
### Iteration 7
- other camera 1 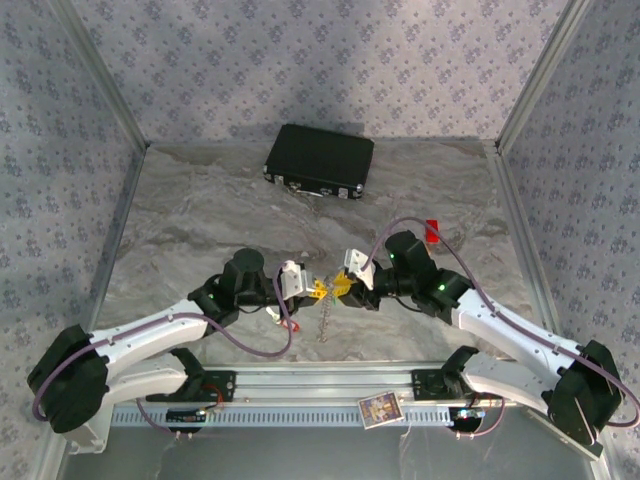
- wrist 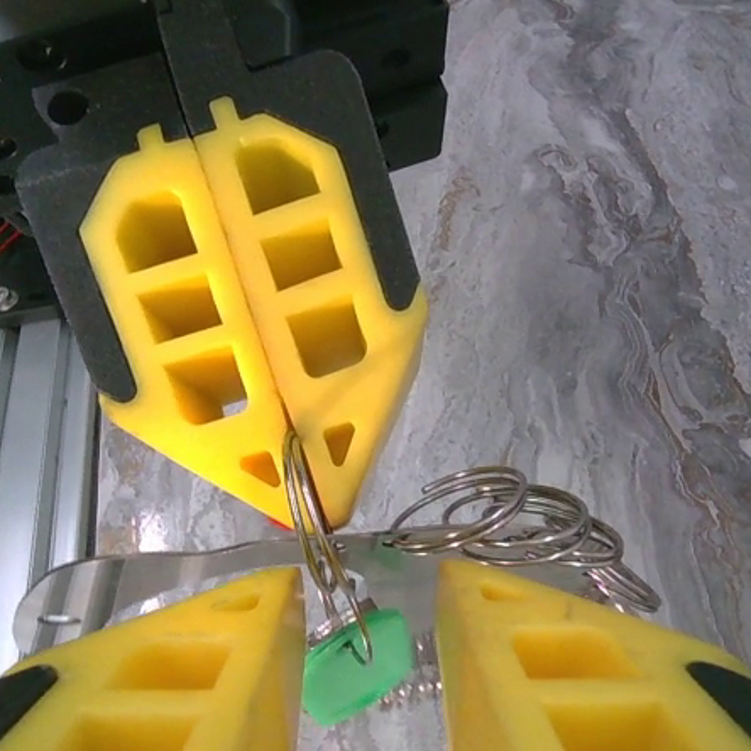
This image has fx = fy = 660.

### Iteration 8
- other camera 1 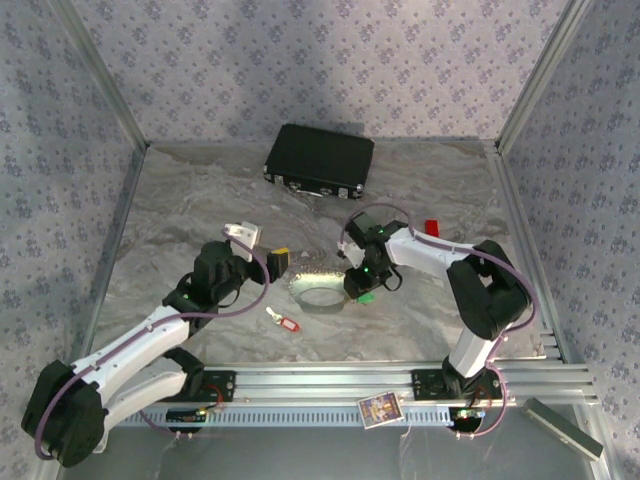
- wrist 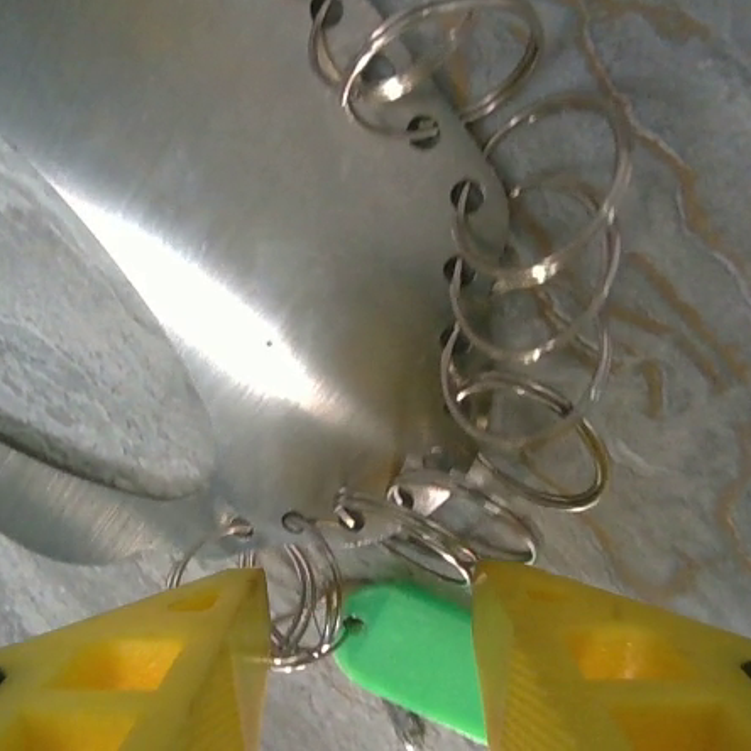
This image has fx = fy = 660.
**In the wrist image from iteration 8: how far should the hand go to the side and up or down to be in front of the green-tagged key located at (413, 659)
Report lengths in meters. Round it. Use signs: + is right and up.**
(0.01, -0.02)

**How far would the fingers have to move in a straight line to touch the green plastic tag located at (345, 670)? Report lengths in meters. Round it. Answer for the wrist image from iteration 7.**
0.03

